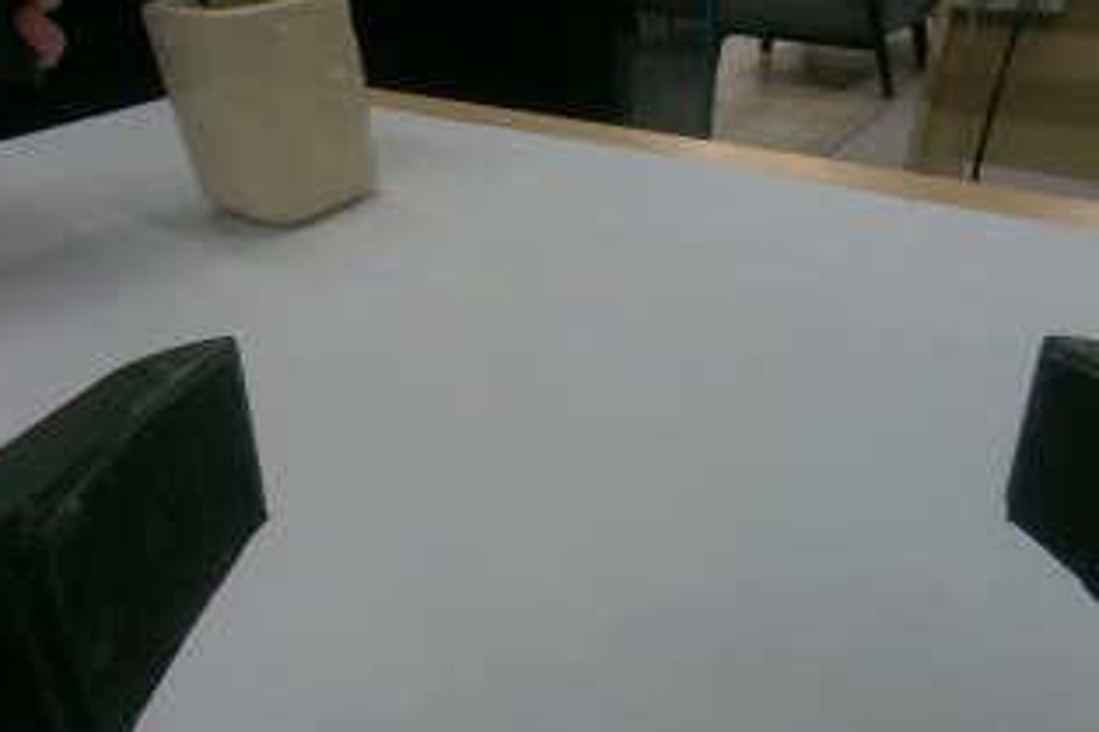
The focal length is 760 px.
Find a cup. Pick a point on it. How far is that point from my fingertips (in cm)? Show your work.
Where the fingertips would meet: at (640, 425), depth: about 11.2 cm
Cup: at (257, 50), depth: about 35.8 cm
Forward = object depth - fingertip depth = 35.8 - 11.2 = 24.6 cm
Right of the fingertips: about -16.1 cm
Down from the fingertips: about -16.3 cm
Distance = sqrt(forward^2 + right^2 + down^2) = sqrt(24.6^2 + (-16.1)^2 + (-16.3)^2) = 33.6 cm
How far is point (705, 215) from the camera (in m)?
0.41
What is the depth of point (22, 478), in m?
0.06
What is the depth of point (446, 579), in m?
0.21
